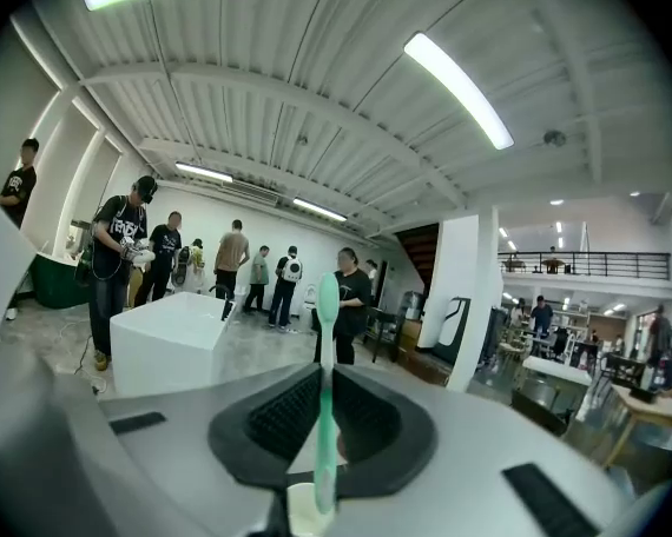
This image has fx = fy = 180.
- the point at (408, 366) depth from viewpoint (feet): 7.5
- nearest pick (the point at (375, 139), the point at (395, 355)): point at (375, 139)
- viewer distance to the point at (399, 163) (feet): 6.4
- further back: the point at (300, 329) or the point at (255, 161): point at (300, 329)
